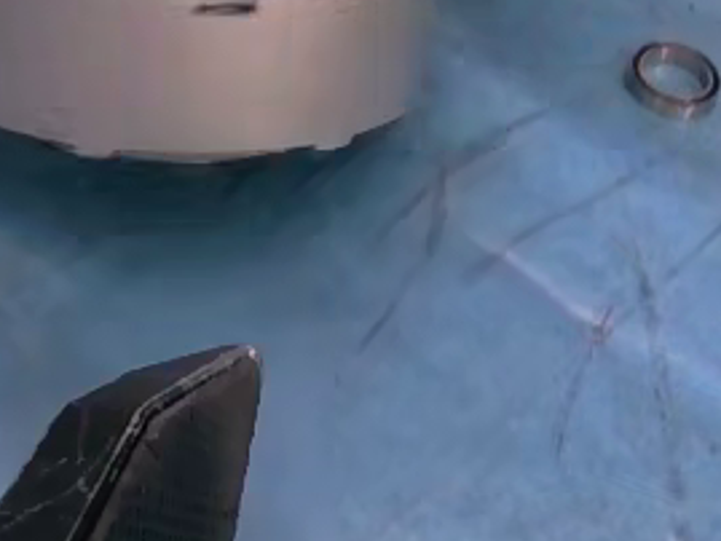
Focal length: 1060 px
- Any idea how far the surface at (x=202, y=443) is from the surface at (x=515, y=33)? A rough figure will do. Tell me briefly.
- Close to 16 cm.
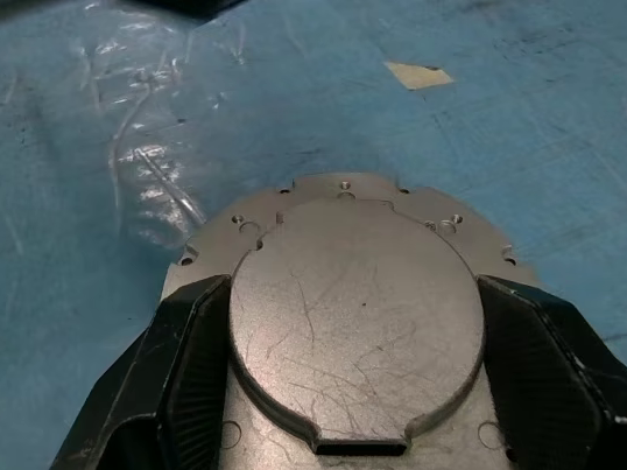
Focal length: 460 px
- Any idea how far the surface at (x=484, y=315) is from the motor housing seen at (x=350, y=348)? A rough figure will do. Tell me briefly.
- Close to 3 cm.
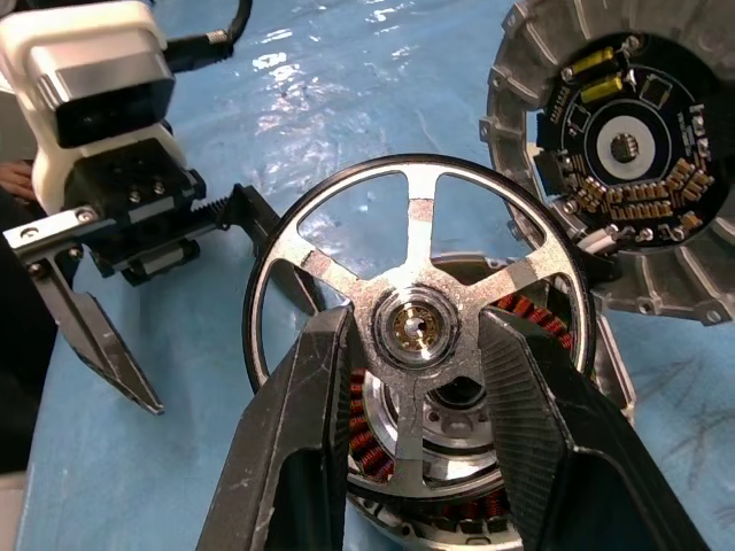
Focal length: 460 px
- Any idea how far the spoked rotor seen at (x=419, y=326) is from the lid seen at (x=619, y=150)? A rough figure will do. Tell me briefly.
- Close to 7 cm.
